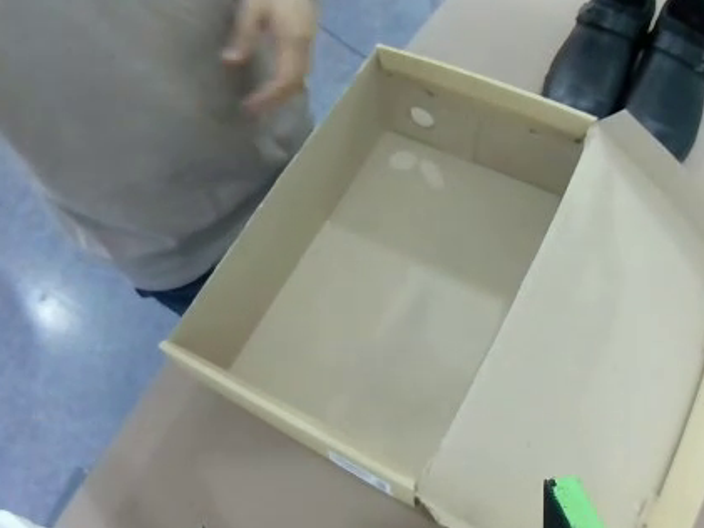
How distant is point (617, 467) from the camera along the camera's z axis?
419 mm

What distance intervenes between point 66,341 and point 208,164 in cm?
134.1

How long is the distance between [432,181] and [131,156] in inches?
11.69

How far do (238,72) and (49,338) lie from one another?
1.463m

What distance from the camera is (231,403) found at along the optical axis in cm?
52.4

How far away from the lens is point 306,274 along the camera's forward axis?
1.867 feet

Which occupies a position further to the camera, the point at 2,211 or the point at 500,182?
the point at 2,211

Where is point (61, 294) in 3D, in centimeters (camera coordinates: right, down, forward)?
(-92.7, 8.5, 178.8)

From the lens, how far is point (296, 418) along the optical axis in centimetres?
38.3

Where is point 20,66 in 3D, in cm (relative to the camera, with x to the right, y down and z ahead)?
(-26.9, -16.9, 43.2)

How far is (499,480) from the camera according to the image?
0.373m

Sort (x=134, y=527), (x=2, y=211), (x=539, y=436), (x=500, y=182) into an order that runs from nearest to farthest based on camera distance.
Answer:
(x=539, y=436) → (x=134, y=527) → (x=500, y=182) → (x=2, y=211)

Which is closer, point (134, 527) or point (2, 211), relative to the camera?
point (134, 527)

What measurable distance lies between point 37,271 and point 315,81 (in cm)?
111.1

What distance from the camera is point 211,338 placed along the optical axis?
48.6 cm

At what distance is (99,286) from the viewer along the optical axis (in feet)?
5.815

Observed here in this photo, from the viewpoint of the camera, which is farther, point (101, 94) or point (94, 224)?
point (94, 224)

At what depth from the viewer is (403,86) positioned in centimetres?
56.4

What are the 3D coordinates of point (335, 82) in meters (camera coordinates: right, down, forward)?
(-0.050, -0.581, 1.886)

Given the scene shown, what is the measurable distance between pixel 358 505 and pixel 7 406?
1610 mm

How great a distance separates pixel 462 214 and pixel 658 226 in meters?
0.188

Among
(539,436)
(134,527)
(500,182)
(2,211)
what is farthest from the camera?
(2,211)

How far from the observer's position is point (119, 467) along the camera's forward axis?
50.9cm
